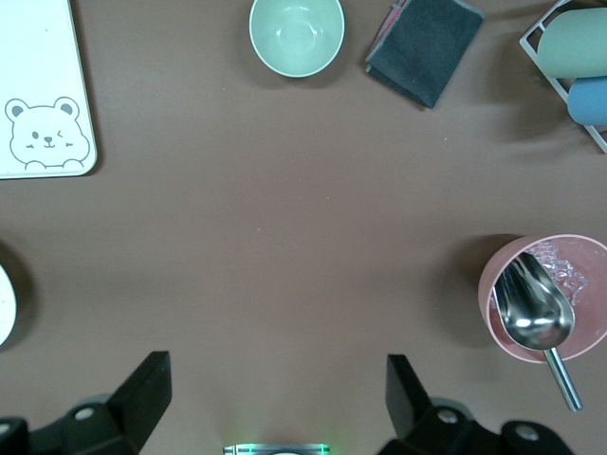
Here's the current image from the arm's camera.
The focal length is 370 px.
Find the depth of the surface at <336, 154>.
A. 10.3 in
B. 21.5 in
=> B
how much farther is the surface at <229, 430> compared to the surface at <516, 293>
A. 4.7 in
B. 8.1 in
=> A
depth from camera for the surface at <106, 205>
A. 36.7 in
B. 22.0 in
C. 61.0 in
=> B
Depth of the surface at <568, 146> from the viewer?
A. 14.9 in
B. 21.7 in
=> B
